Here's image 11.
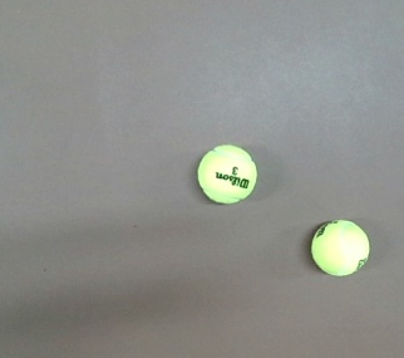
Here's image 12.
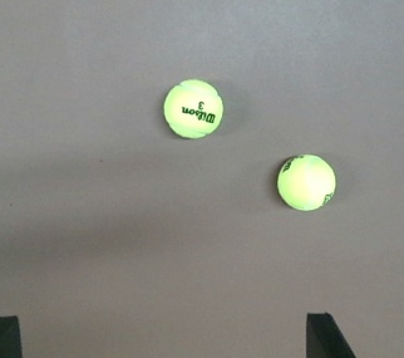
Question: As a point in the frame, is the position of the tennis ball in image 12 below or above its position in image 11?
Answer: above

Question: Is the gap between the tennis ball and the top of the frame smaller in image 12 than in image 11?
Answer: yes

